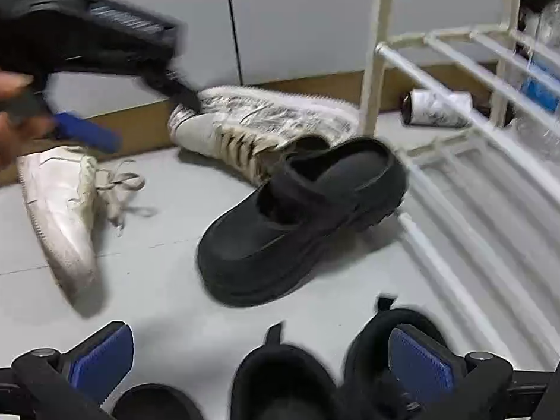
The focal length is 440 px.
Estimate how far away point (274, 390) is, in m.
0.346
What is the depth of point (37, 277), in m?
0.537
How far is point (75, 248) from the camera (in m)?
0.447
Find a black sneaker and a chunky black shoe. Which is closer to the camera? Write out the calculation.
Black sneaker: at (284, 403), depth ≈ 35.4 cm
Chunky black shoe: at (257, 252), depth ≈ 45.2 cm
Depths: 35.4 < 45.2
Closer to the camera: black sneaker
